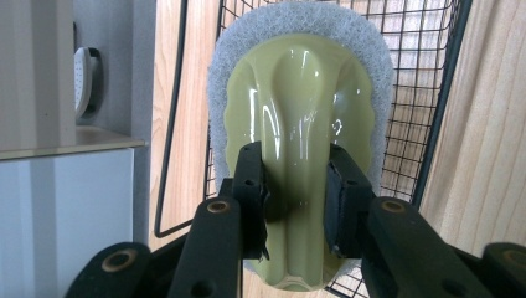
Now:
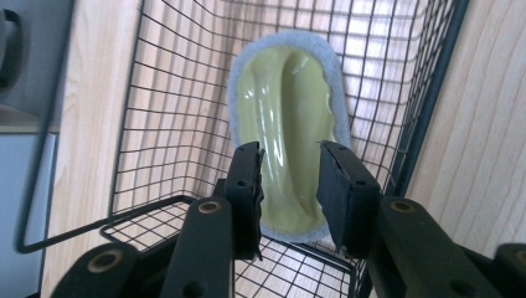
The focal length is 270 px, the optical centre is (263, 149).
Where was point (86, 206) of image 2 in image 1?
[175, 208]
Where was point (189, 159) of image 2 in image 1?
hidden
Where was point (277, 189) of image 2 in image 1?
hidden
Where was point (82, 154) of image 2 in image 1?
[169, 166]
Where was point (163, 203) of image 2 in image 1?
hidden
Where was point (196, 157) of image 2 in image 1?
hidden
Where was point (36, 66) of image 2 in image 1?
[114, 91]
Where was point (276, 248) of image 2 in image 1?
hidden
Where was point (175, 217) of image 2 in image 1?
hidden
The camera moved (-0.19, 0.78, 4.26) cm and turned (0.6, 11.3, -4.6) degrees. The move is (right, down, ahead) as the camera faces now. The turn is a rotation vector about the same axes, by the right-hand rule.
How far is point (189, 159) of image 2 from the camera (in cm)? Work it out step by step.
Match in image 1: hidden, so can't triangulate
Depth ~ 23.3 cm
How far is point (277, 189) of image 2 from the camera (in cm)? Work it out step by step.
Match in image 1: hidden, so can't triangulate
Depth ~ 16.2 cm
